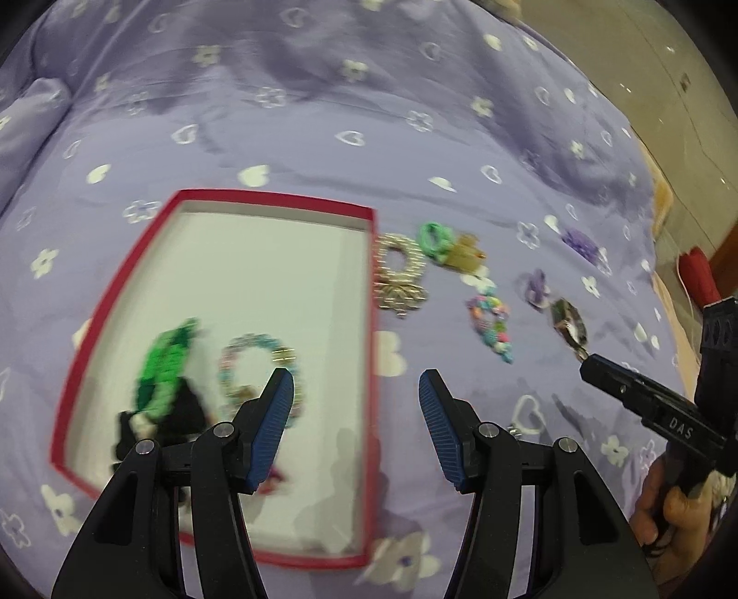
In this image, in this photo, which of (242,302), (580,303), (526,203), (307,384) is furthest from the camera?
(526,203)

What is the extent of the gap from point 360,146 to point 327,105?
0.345 ft

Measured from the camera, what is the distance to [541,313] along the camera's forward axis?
0.899 ft

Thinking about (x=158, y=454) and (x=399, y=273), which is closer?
(x=158, y=454)

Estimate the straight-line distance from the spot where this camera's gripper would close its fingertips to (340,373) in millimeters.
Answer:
65

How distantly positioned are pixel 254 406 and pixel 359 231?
0.748ft

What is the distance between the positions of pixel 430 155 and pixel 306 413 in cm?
38.6

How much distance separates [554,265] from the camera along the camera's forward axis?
0.330m

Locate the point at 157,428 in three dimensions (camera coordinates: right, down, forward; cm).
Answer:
(-11.6, 7.3, 12.5)

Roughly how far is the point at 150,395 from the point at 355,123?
1.382 feet

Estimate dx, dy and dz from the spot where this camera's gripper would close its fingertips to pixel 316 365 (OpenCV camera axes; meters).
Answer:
(-0.027, 0.008, 0.063)

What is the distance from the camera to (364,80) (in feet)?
1.172

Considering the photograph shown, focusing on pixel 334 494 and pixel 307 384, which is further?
pixel 307 384

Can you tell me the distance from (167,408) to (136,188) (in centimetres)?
27.8

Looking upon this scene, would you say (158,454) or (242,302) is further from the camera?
(242,302)

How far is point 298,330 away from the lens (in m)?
0.208

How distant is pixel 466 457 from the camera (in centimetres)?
6.8

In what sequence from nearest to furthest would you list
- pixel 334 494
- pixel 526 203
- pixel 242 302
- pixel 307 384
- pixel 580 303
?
pixel 334 494 → pixel 307 384 → pixel 242 302 → pixel 580 303 → pixel 526 203

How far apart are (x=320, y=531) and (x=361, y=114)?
1.642 feet

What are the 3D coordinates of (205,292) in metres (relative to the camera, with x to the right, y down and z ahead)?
(-0.123, -0.009, 0.211)

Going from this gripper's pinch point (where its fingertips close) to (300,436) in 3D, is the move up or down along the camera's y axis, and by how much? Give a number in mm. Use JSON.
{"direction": "down", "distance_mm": 48}

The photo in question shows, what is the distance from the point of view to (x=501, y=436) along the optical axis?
0.070 metres

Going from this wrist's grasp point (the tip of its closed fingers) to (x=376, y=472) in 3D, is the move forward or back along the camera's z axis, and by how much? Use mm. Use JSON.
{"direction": "forward", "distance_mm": 24}

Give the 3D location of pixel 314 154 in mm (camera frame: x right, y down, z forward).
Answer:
(-54, -194, 330)

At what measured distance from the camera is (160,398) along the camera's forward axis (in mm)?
133

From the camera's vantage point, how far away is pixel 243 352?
0.188m

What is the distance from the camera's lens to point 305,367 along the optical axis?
7.54 inches
